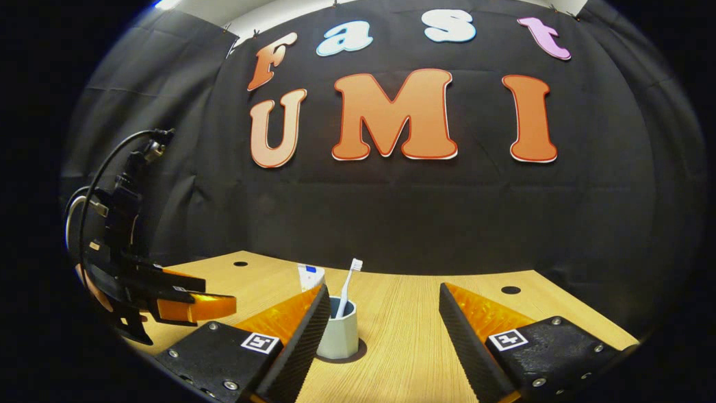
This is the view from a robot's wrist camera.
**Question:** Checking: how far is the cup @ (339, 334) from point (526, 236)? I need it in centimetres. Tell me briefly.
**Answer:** Between the cup @ (339, 334) and point (526, 236), the distance is 53.1 cm.

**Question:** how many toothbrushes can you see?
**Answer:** there's just one toothbrush.

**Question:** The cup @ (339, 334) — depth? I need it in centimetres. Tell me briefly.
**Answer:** Looking through the camera, the cup @ (339, 334) is about 23.9 cm away.

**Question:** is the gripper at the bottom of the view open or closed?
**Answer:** open

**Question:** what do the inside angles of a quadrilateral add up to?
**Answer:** 360 degrees

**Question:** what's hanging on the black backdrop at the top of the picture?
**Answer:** big colorful letters

